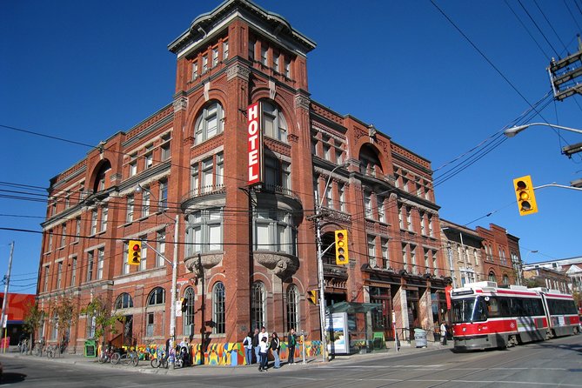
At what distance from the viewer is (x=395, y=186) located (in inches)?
1761

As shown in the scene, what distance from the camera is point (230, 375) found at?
21.0m

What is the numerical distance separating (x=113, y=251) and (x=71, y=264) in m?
9.64

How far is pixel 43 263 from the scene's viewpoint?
5244 centimetres

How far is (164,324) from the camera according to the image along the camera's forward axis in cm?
3194

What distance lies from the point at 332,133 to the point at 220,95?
11336 mm

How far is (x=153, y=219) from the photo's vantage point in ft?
118

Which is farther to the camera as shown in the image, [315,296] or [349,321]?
[349,321]

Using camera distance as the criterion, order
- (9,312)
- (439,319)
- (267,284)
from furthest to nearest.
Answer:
1. (9,312)
2. (439,319)
3. (267,284)

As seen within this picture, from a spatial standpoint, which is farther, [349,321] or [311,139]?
[311,139]

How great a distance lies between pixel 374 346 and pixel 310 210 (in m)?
10.5

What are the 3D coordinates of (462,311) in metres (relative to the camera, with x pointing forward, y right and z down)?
(25.52, 9.76, 6.71)

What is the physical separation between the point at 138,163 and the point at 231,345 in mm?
20676

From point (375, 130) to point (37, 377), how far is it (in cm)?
3344

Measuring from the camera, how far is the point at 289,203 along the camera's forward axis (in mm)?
30625

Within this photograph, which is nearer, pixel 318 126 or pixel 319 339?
pixel 319 339

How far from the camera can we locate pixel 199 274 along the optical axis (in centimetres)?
2862

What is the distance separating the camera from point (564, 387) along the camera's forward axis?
11.3 metres

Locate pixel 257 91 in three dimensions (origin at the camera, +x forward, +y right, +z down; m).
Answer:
(32.28, -2.38, -7.37)

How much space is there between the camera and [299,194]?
32625 millimetres

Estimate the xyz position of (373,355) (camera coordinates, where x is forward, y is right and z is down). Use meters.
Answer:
(28.70, 5.29, 10.34)

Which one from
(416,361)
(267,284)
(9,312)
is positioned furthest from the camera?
(9,312)

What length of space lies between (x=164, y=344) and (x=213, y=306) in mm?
6516
